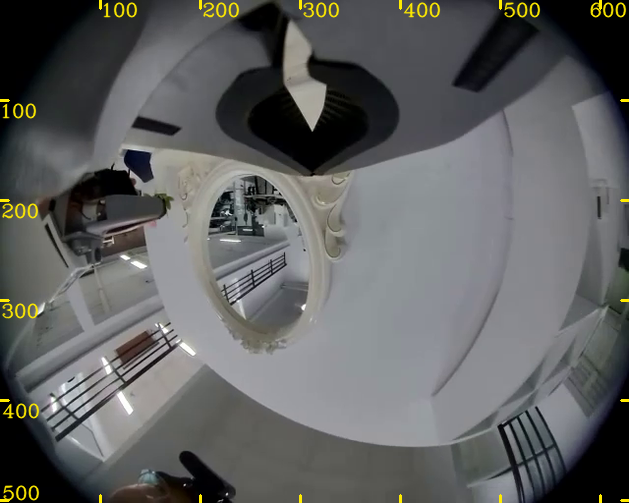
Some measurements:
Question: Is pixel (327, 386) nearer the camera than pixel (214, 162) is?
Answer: No.

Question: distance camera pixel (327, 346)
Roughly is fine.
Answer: 0.48 metres.

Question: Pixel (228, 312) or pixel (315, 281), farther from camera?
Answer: Pixel (228, 312).

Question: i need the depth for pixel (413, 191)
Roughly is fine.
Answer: 0.32 metres.

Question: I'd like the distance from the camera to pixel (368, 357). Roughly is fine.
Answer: 0.45 metres.

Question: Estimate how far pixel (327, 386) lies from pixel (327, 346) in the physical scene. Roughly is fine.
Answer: 0.28 metres.

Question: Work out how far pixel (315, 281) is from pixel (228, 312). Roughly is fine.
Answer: 0.44 metres.

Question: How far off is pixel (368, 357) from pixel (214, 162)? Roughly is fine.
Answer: 0.86 metres.

